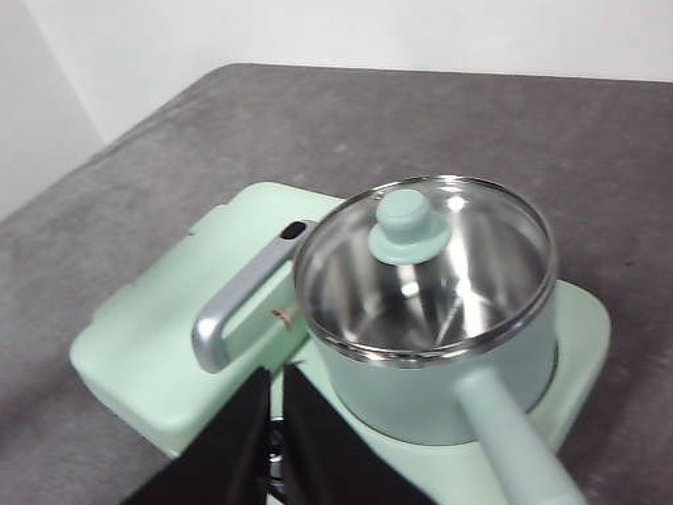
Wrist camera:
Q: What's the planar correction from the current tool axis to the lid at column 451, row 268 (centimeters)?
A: right 11.4 cm and down 8.0 cm
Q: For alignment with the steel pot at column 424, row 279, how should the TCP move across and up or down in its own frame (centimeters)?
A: right 9.7 cm and down 8.7 cm
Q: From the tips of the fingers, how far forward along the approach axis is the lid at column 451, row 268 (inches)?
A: 9.6 in
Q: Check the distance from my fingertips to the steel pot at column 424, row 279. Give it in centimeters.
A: 27.5 cm
